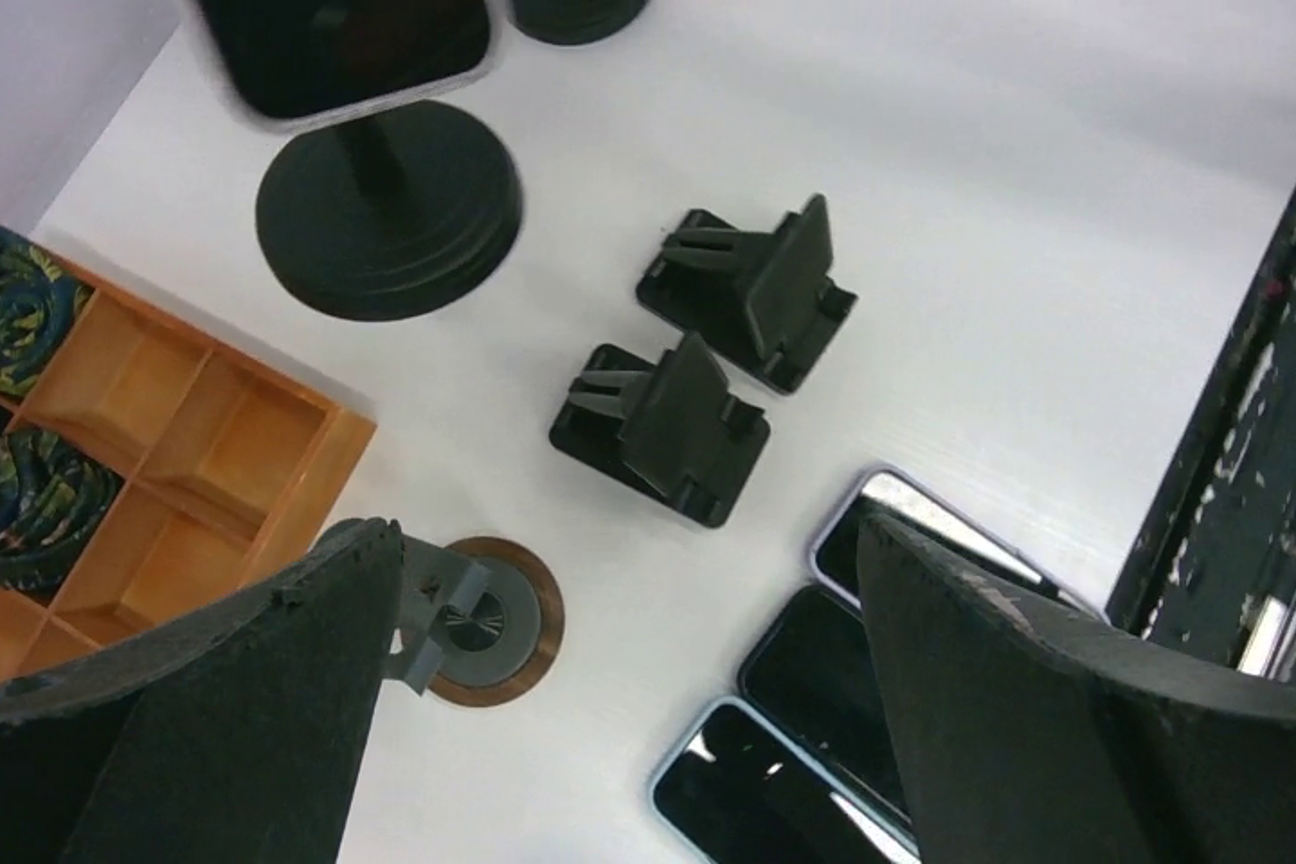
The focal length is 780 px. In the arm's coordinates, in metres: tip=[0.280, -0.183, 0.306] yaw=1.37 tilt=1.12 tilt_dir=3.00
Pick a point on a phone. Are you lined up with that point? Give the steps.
Phone: pixel (749, 800)
Spot straight below the gripper: (698, 586)
Error right in the image ≈ 0.024 m
Error up in the image ≈ -0.108 m
Image right, in the arm's axes = (cos(yaw), sin(yaw)) = (cos(1.37), sin(1.37)) = (0.199, 0.980)
Image up, in the arm's axes = (-sin(yaw), cos(yaw)) = (-0.980, 0.199)
Move = error right × image right + error up × image up = 0.024 × (0.199, 0.980) + (-0.108) × (-0.980, 0.199) = (0.111, 0.002) m
Goal = tip + move = (0.280, -0.183) + (0.111, 0.002) = (0.391, -0.181) m
Distance to move = √(0.111² + 0.002²) = 0.111 m
Lined up (within 0.02 m)? 0.111 ≥ 0.02, so no
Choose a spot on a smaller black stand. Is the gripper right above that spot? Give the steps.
Smaller black stand: pixel (654, 423)
Spot straight below the gripper: (698, 586)
Error right in the image ≈ -0.013 m
Error up in the image ≈ 0.070 m
Image right, in the arm's axes = (cos(yaw), sin(yaw)) = (cos(1.37), sin(1.37)) = (0.199, 0.980)
Image up, in the arm's axes = (-sin(yaw), cos(yaw)) = (-0.980, 0.199)
Move = error right × image right + error up × image up = -0.013 × (0.199, 0.980) + 0.070 × (-0.980, 0.199) = (-0.071, 0.001) m
Goal = tip + move = (0.280, -0.183) + (-0.071, 0.001) = (0.209, -0.182) m
Distance to move = √((-0.071)² + 0.001²) = 0.071 m
Lined up (within 0.02 m)? 0.071 ≥ 0.02, so no
